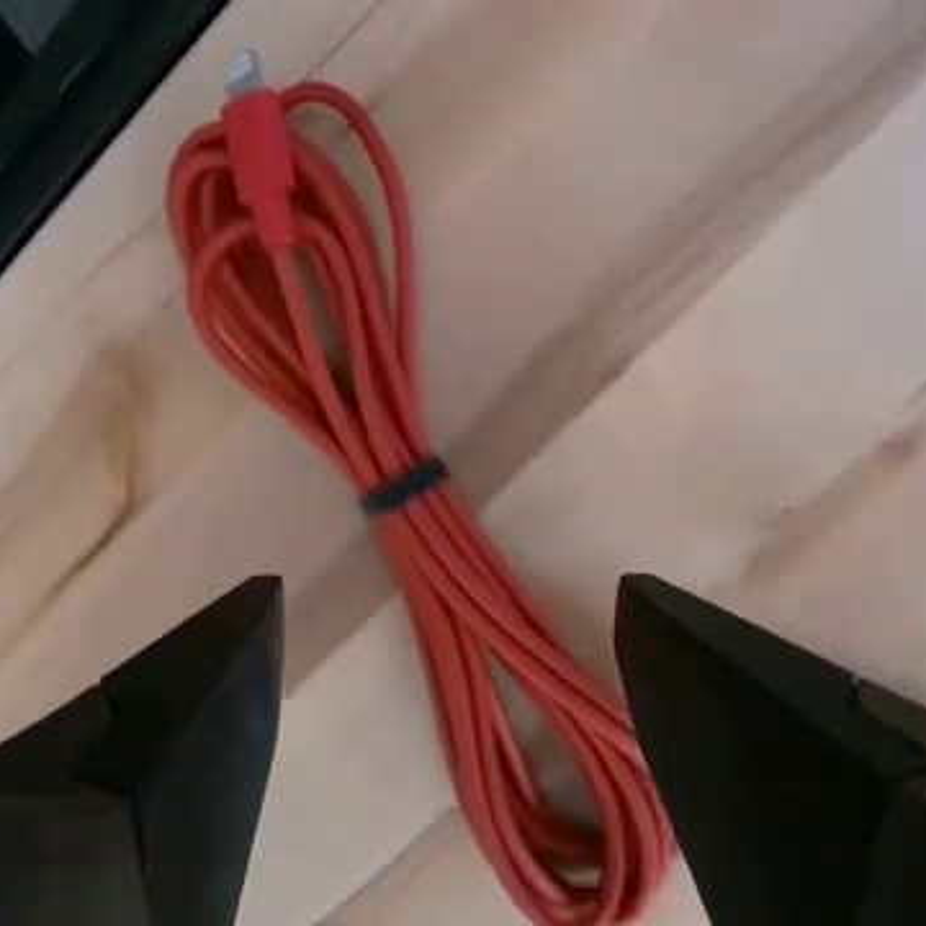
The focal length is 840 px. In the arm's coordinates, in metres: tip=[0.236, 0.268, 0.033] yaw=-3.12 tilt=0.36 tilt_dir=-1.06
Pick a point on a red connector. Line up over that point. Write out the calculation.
Red connector: at (255, 119)
Going straight down, the gripper lands at: (478, 574)
Error right in the image ≈ -0.033 m
Error up in the image ≈ 0.069 m
Image right, in the arm's axes = (cos(yaw), sin(yaw)) = (cos(-3.12), sin(-3.12)) = (-1.000, -0.022)
Image up, in the arm's axes = (-sin(yaw), cos(yaw)) = (0.022, -1.000)
Move = error right × image right + error up × image up = -0.033 × (-1.000, -0.022) + 0.069 × (0.022, -1.000) = (0.035, -0.068) m
New position = tip + move = (0.236, 0.268) + (0.035, -0.068) = (0.271, 0.200) m
Length of the move = √(0.035² + (-0.068)²) = 0.076 m
Lined up to begin with (within 0.02 m)? 0.076 ≥ 0.02, so no
